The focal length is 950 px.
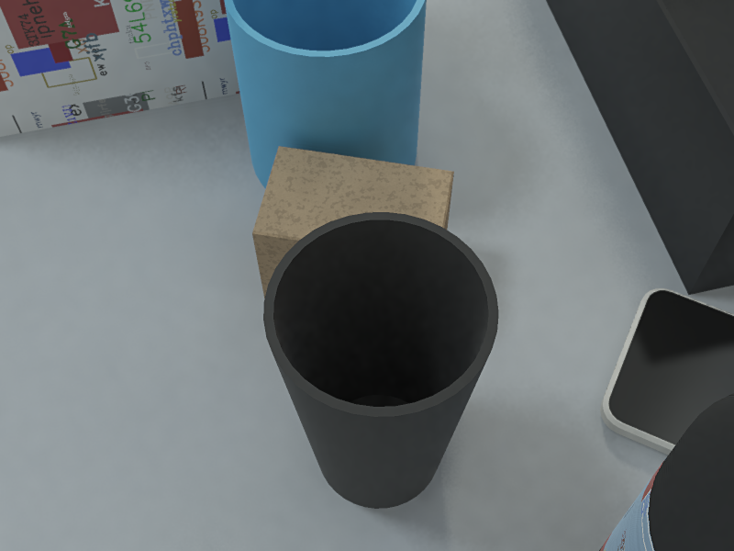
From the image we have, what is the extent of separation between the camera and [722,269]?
40.1cm

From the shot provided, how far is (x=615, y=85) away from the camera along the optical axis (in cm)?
44.6

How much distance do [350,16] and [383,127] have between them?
70mm

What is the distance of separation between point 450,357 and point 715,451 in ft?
0.417

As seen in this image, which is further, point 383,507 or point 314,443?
point 383,507

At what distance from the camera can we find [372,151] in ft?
1.331

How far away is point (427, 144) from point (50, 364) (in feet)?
0.658

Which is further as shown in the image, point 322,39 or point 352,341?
point 322,39

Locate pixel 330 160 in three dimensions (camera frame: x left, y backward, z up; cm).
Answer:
(1.5, -38.7, 4.7)

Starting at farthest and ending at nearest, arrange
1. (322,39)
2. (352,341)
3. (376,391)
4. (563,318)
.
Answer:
1. (322,39)
2. (563,318)
3. (376,391)
4. (352,341)

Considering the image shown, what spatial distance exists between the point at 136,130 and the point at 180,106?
1.01 inches

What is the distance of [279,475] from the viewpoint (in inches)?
14.65

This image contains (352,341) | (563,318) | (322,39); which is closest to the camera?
(352,341)

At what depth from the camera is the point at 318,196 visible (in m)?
0.378

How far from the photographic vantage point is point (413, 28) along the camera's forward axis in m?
0.366

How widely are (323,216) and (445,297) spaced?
7.8cm

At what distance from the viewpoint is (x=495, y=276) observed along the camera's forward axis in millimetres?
420

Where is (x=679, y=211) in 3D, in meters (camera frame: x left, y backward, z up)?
(-0.134, -0.407, 0.027)

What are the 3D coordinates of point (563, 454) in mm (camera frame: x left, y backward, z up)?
(-78, -376, -71)

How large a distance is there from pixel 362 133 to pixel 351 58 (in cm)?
4.5

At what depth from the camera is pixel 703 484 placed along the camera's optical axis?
0.216 metres

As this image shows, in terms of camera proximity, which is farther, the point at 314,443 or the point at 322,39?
the point at 322,39

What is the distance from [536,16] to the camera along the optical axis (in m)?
0.506
